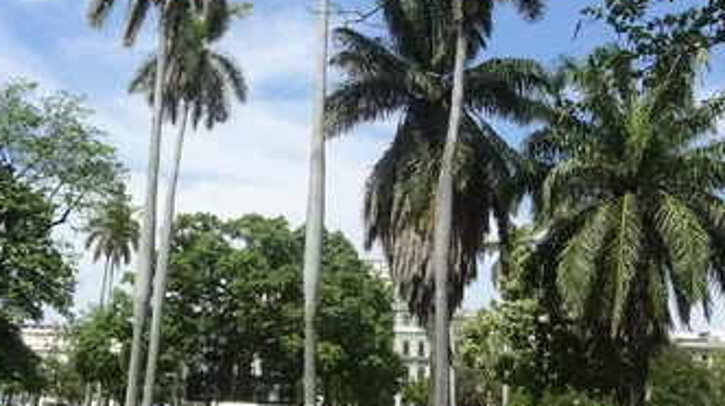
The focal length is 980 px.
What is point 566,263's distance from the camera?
73.9ft

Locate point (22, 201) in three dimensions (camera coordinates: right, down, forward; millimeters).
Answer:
(-11984, -32, 34140)

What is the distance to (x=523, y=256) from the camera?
2804 cm

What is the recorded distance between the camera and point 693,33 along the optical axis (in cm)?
840

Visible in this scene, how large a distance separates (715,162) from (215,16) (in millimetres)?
14914

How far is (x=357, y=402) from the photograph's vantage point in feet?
186

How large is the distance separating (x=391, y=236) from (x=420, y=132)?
284 cm

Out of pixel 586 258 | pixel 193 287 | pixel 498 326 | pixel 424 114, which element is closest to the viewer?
pixel 586 258

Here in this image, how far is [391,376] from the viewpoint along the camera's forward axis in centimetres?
5385

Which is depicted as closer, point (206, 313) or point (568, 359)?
point (568, 359)

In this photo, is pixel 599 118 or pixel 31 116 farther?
pixel 31 116

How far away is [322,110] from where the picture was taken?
24.5 metres

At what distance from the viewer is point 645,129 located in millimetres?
23054

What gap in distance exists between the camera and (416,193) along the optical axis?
2434cm

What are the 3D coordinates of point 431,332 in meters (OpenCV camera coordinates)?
(1.78, 3.38, 26.02)

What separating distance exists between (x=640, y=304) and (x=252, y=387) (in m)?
32.8

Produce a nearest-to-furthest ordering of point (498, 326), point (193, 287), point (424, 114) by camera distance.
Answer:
point (424, 114)
point (498, 326)
point (193, 287)

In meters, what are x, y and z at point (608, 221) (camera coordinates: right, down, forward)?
(5.52, 0.40, 22.46)

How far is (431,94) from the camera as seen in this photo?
25.4 metres

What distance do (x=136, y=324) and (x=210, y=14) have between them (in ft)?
30.9

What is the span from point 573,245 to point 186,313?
29919 mm

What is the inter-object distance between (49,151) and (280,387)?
22539mm

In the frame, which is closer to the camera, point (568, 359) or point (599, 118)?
point (599, 118)
